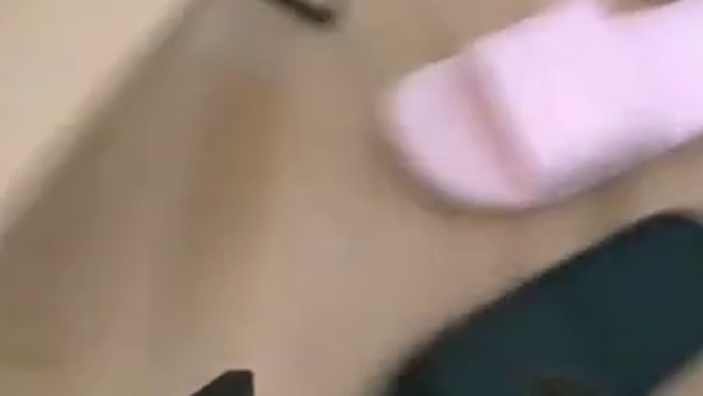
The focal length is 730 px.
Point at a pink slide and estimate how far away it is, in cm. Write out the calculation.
Position in the image: (587, 88)
Opposite edges: (566, 4), (637, 163)
Apparent span = sqrt((637 - 566)**2 + (163 - 4)**2) = 174 px
Real span ~ 9.4 cm
Distance from the camera = focal length * real span / apparent span = 730 * 9.4 / 174 = 39.4 cm
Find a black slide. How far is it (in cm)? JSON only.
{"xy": [623, 312], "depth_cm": 37.8}
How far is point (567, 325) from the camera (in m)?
0.377
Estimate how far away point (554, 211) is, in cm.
42.0
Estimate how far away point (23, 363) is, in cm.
37.7
